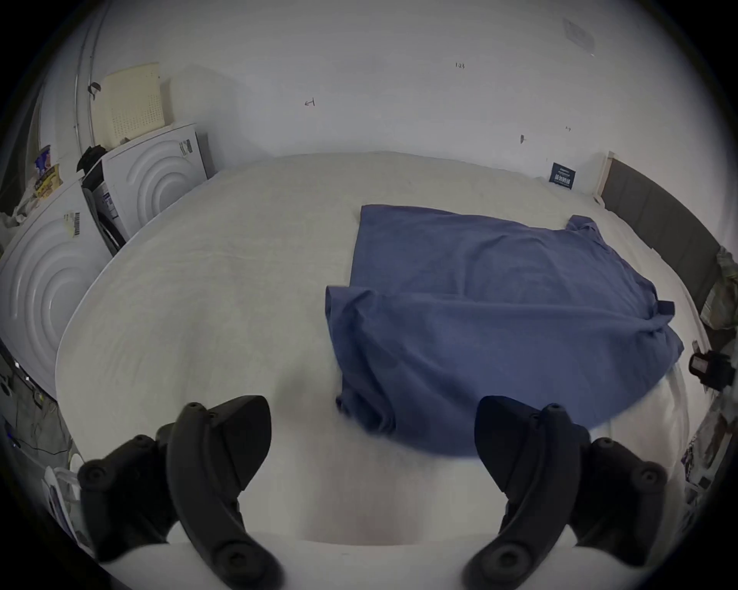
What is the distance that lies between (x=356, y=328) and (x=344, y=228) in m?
0.179

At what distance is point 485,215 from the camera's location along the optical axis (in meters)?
0.359

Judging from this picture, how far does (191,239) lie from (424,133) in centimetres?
95.6

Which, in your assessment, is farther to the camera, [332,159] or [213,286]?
[332,159]

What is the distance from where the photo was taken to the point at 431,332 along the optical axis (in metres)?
0.184

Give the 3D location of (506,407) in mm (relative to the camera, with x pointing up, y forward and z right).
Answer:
(-44, 68, 54)

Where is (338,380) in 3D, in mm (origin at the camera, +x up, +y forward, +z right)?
(-68, 166, -25)

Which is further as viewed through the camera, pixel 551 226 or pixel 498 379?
pixel 551 226

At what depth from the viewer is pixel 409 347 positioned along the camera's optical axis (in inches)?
6.86

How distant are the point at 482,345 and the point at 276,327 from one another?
19.2 centimetres

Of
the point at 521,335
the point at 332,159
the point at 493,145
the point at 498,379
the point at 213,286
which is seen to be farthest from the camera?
the point at 493,145

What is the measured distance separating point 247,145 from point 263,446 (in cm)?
128.9

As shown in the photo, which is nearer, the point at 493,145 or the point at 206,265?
the point at 206,265

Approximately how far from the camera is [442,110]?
2.252 ft

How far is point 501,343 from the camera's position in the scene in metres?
0.177

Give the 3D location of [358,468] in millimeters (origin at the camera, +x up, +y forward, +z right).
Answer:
(-119, 120, -8)

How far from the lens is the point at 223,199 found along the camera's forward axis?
1.486ft

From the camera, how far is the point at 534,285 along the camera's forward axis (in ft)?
0.748

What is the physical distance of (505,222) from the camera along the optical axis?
1.071 ft

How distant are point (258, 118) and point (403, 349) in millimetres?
1219

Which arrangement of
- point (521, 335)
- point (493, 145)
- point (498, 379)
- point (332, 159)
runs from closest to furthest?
point (498, 379)
point (521, 335)
point (332, 159)
point (493, 145)

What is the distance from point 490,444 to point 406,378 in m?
0.090

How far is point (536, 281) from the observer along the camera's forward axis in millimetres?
233
